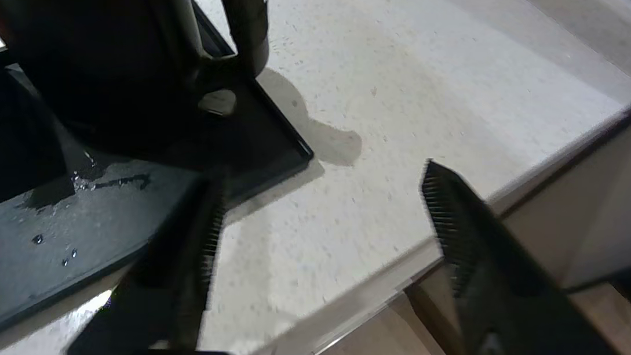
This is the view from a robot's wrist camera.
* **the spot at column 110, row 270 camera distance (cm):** 25
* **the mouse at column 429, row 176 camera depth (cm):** No mouse visible.
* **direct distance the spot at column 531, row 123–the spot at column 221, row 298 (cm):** 31
